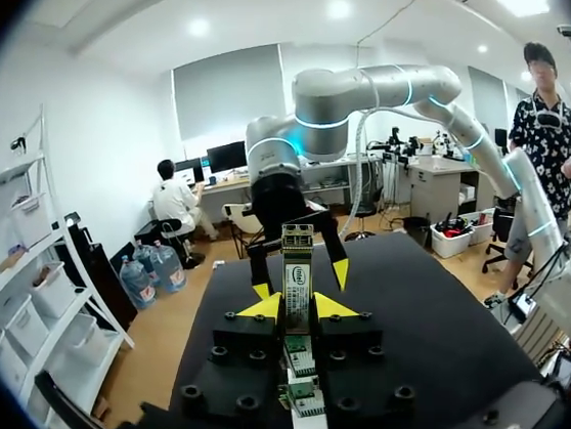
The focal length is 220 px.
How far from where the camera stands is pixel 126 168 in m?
2.084

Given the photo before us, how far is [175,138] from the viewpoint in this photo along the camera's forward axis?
290.2 cm

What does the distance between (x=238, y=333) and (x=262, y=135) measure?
1.230ft

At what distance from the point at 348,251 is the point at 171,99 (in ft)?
11.165

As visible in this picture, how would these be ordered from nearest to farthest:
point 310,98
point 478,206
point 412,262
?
point 310,98, point 412,262, point 478,206

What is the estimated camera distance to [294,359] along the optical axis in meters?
0.261

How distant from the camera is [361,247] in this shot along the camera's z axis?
67.4 centimetres

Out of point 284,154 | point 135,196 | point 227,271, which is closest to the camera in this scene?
point 284,154

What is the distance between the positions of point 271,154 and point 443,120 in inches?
19.79

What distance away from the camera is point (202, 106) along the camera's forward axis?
8.934 ft

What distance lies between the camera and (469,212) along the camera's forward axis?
1744mm

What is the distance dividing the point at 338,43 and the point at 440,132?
1960mm

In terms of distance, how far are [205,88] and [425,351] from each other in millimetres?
3461

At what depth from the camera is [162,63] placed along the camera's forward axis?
212.6 centimetres

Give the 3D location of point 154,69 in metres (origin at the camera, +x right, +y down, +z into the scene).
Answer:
(-1.967, -2.113, 2.178)

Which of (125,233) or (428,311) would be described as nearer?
(428,311)

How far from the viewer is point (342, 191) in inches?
115.58

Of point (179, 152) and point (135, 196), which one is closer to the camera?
point (135, 196)

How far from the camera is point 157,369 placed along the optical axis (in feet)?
3.103

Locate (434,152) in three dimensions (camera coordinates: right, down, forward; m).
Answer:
(2.092, -0.888, 2.423)

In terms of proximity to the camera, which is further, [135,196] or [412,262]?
[135,196]

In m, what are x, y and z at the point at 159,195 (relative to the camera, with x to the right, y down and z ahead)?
(-1.356, -0.205, 2.018)

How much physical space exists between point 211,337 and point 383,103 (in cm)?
61.2
